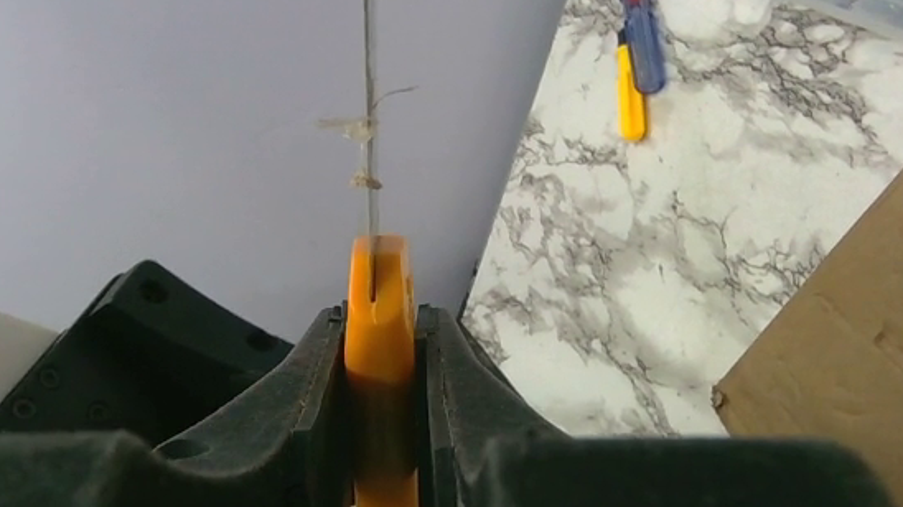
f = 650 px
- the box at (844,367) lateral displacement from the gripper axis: right by 12.6 centimetres
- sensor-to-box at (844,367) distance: 18.0 centimetres
